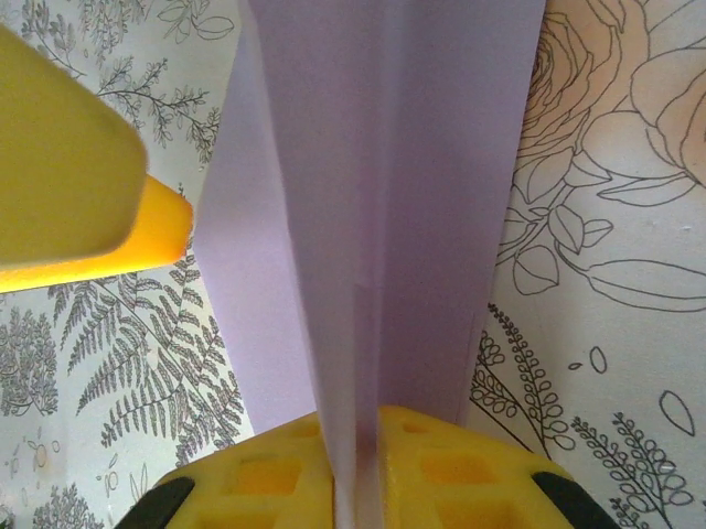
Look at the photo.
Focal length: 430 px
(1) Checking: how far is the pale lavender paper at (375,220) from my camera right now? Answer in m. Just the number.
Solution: 0.102
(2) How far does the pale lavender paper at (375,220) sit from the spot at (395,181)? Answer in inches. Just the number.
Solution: 0.4
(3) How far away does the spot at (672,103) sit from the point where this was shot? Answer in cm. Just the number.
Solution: 7.4
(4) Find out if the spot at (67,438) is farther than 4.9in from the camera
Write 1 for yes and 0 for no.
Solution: 1
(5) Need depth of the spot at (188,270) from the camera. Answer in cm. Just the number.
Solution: 14.1
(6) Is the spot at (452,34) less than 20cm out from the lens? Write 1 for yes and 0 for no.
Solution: 1
